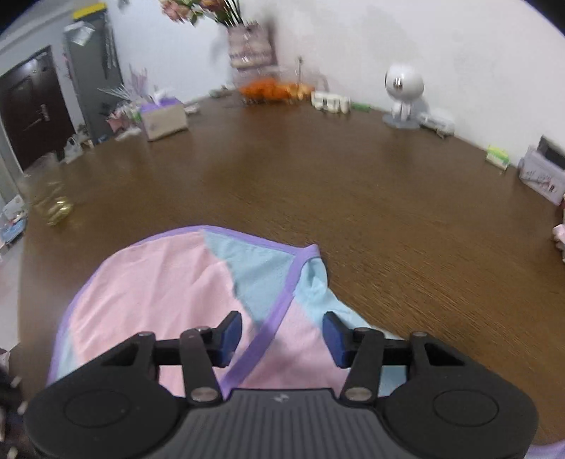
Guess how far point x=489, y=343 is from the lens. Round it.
13cm
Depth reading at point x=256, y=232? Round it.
23cm
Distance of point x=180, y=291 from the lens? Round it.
19cm
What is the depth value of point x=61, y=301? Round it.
19cm
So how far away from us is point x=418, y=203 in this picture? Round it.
24cm
